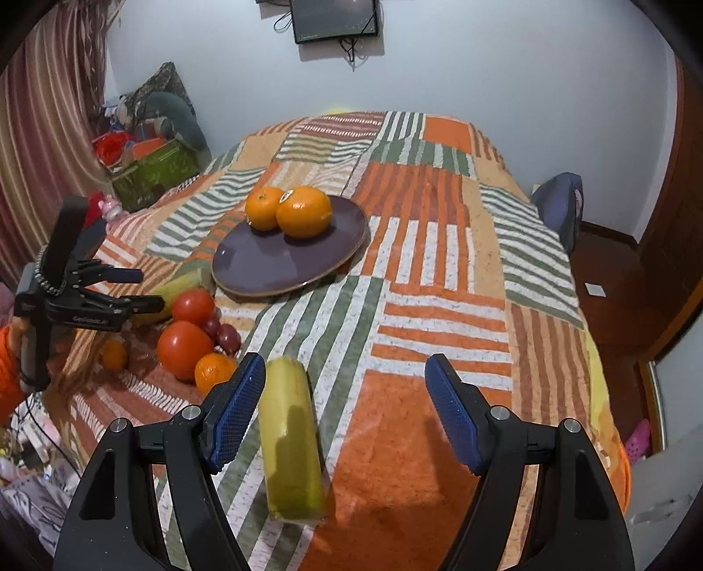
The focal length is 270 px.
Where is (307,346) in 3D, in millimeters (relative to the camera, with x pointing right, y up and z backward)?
(-28, -44, -211)

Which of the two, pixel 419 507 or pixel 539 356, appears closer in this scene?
pixel 419 507

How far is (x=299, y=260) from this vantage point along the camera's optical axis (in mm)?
299

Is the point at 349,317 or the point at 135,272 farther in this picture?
the point at 135,272

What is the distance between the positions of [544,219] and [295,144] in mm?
1204

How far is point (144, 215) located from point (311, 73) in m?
1.151

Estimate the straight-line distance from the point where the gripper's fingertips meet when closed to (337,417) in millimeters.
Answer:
66

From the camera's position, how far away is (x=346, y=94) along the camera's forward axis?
109.2 cm

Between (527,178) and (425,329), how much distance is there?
4.858 ft

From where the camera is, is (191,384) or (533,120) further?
(533,120)

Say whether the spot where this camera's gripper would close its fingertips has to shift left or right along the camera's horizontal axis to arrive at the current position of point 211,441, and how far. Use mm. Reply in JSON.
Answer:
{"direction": "left", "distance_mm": 38}

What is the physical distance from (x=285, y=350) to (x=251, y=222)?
20.0 cm

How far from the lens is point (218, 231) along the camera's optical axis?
36.8cm

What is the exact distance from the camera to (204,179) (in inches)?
21.50

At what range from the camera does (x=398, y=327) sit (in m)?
0.226

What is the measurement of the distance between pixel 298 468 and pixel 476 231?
12.11 inches

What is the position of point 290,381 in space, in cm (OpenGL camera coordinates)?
(-3.4, -5.8, -16.8)

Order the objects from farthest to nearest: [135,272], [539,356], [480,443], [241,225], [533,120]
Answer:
[533,120]
[241,225]
[135,272]
[539,356]
[480,443]

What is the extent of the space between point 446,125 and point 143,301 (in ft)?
2.323

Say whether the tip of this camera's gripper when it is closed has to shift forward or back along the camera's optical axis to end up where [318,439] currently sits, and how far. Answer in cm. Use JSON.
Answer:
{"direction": "forward", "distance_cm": 3.3}

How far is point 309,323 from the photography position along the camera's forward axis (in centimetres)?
22.9

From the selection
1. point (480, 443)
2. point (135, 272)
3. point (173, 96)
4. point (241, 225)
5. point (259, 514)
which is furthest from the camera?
point (173, 96)

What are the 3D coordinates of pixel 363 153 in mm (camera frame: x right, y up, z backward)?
(39, 267, -478)

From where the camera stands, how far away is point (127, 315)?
0.188 metres

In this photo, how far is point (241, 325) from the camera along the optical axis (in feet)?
0.791

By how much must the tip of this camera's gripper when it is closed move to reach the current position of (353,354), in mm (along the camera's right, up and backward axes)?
(7, -12, -76)

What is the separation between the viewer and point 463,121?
0.579 m
